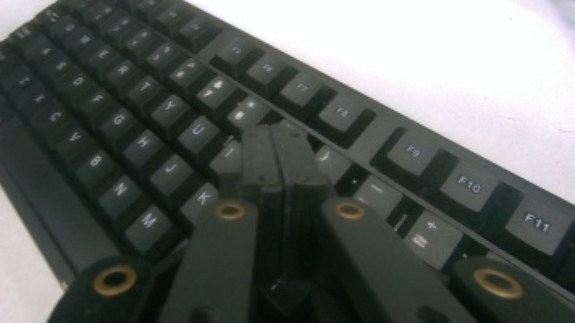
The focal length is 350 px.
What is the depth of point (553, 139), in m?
0.135
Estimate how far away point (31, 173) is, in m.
0.151
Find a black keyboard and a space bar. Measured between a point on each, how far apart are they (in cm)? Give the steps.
Black keyboard: pixel (109, 102), depth ≈ 16.1 cm
Space bar: pixel (73, 230), depth ≈ 13.2 cm
Offset in the image plane ≈ 5.0 cm
Depth offset = 16.1 - 13.2 = 2.9 cm
Distance = sqrt(offset in the image plane^2 + depth offset^2) = sqrt(5.0^2 + 2.9^2) = 5.8 cm
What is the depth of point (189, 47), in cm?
17.2
